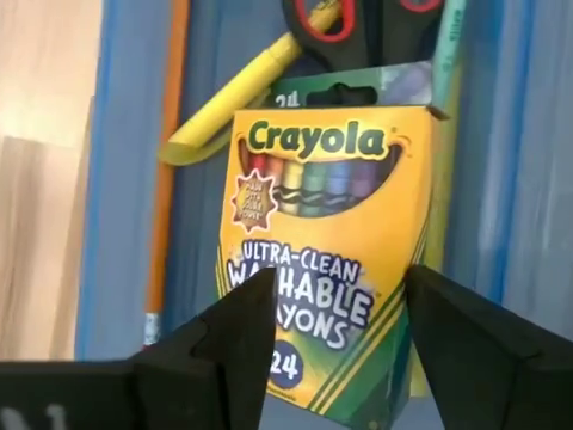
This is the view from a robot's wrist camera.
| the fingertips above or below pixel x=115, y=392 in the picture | Above |
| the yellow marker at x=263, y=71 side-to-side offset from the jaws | 0.025 metres to the left |
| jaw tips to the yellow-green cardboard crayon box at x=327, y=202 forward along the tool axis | 0.012 metres |
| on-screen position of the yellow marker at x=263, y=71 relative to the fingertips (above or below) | Above |
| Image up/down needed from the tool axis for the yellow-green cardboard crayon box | Up |
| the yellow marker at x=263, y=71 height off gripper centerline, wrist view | 0.056 metres up |
